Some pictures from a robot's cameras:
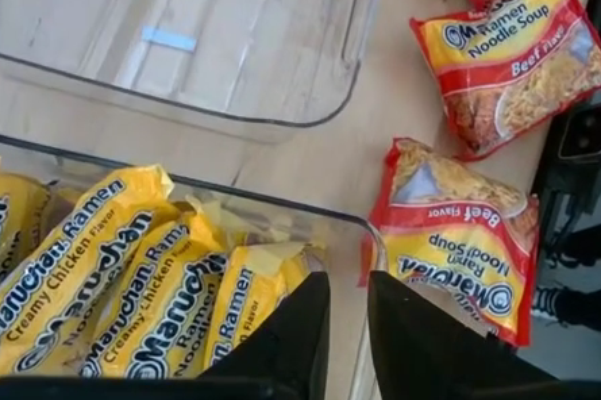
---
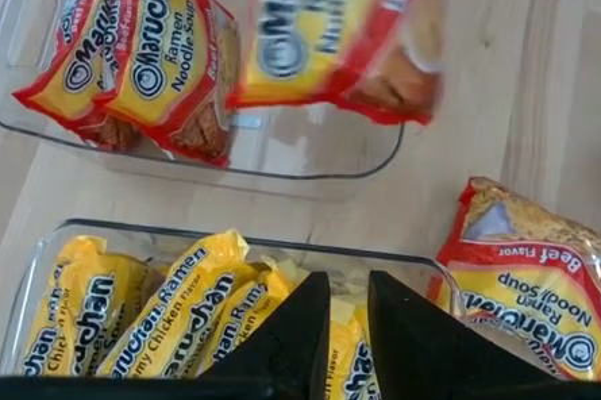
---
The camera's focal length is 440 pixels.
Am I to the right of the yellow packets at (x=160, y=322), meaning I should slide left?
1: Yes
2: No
1
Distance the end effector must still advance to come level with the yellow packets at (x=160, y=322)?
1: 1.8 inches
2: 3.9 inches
2
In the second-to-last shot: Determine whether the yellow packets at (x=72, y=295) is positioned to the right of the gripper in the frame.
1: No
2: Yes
1
